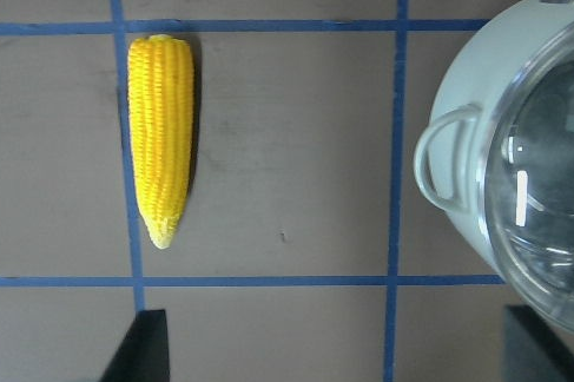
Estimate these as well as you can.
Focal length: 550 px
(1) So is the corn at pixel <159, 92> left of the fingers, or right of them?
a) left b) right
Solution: a
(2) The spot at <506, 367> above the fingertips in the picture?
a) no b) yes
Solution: a
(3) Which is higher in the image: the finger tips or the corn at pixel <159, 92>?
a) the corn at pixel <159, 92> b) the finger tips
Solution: a
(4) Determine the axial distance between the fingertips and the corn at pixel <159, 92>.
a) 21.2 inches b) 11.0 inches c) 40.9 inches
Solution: b
